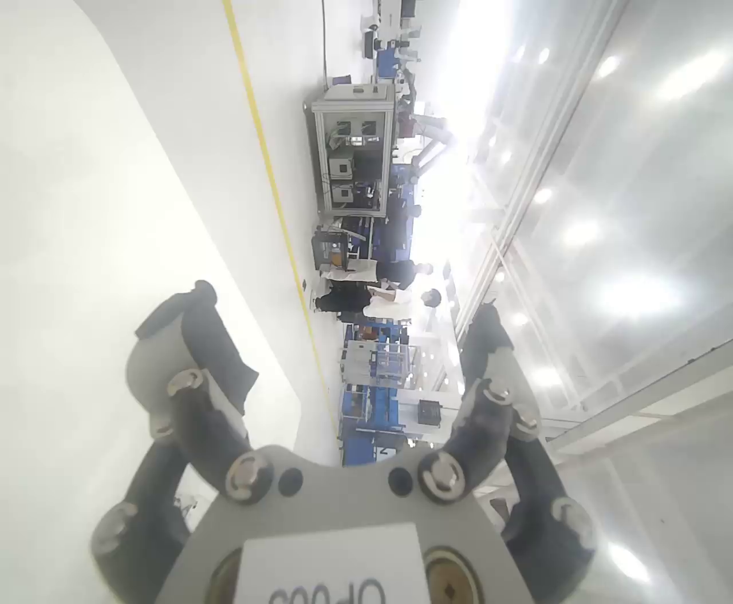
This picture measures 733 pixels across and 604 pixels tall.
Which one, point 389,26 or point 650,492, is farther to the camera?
point 389,26

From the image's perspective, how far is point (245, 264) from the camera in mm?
1788

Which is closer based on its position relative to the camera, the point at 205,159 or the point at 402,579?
the point at 402,579

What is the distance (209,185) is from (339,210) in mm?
2309

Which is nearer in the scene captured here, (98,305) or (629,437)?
(98,305)

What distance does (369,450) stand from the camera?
17.972 ft

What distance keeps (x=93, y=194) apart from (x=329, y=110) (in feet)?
9.661

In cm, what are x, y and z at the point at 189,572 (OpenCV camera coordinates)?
(-3.4, 5.7, 5.4)

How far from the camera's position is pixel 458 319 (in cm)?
657.9

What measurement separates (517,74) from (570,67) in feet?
4.754

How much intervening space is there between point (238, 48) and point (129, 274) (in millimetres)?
1936

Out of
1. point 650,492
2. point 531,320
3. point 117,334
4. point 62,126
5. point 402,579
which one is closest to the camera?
point 402,579

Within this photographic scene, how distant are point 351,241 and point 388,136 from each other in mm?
1395

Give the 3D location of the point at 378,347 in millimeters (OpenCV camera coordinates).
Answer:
(607, 1119, 5988)

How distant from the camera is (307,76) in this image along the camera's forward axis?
2.654 m

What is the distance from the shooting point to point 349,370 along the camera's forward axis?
5.886 meters

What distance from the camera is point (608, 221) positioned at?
3.521 m

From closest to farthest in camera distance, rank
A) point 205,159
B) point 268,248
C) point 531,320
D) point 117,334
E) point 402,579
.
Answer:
point 402,579 < point 117,334 < point 205,159 < point 268,248 < point 531,320

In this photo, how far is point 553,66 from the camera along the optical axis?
14.648 feet

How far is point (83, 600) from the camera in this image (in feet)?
0.838

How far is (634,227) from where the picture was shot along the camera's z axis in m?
3.151

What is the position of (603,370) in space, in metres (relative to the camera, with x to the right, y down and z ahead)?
(3.639, 1.028, 3.696)

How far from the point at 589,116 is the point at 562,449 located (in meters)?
5.249
